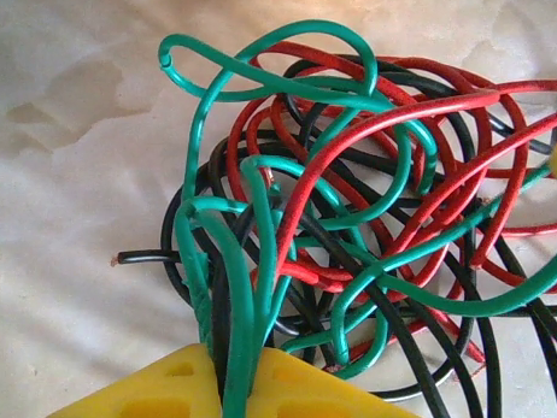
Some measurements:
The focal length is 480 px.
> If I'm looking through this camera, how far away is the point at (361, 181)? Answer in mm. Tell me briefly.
160 mm, roughly.
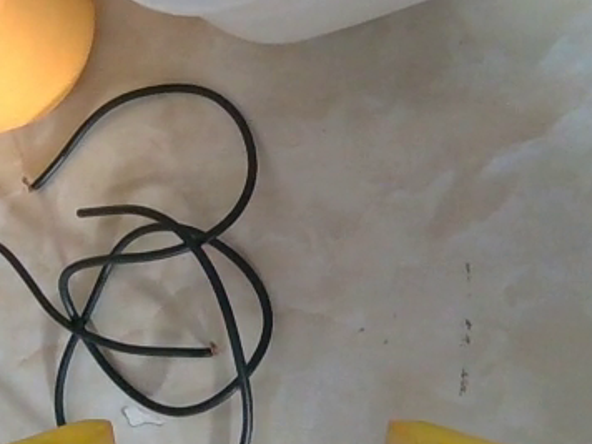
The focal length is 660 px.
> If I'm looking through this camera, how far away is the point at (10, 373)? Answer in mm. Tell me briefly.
252 mm, roughly.
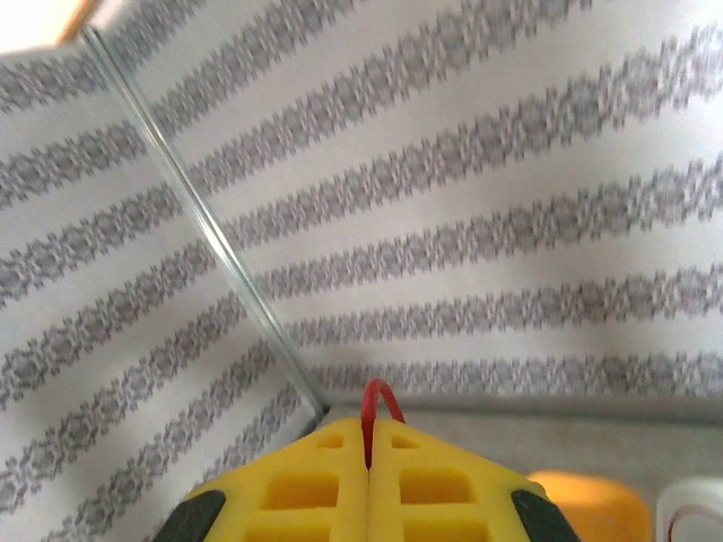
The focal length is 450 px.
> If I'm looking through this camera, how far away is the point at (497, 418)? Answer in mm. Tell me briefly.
810 mm, roughly.
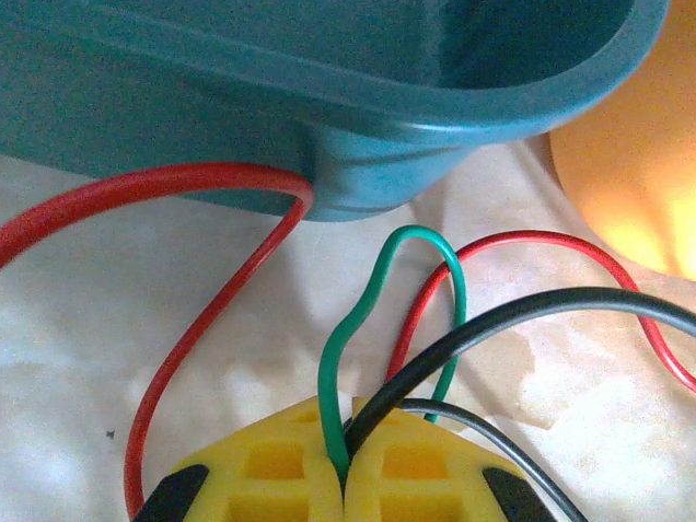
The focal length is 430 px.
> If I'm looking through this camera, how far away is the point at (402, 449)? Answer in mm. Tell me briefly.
72 mm, roughly.
